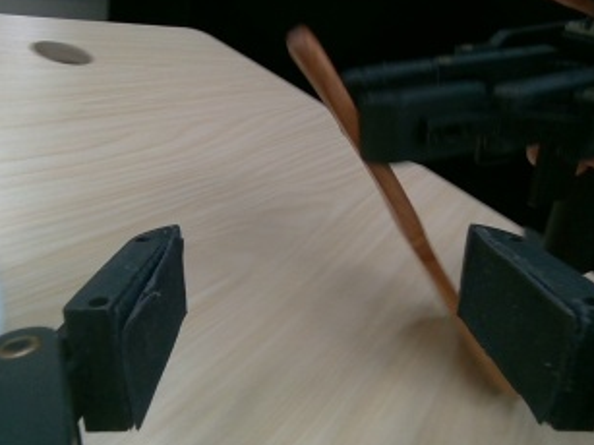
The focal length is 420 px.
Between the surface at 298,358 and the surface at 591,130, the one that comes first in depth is the surface at 591,130.
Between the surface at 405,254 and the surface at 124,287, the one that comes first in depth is the surface at 124,287.
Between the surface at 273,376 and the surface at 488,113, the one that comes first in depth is the surface at 488,113.
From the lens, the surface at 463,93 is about 133mm away.
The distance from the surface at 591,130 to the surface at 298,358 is 147mm.
